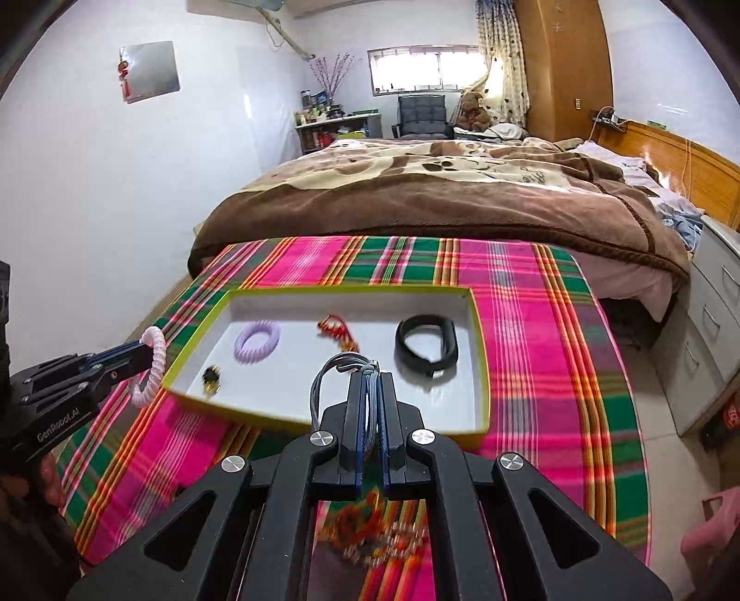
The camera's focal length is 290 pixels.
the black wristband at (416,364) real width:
5.1 cm.
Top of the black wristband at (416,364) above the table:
2.0 cm.
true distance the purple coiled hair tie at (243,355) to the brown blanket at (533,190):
89.9 cm.
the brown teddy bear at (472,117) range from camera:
202.2 cm.
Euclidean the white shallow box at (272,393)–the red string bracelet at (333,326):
9.2 cm.
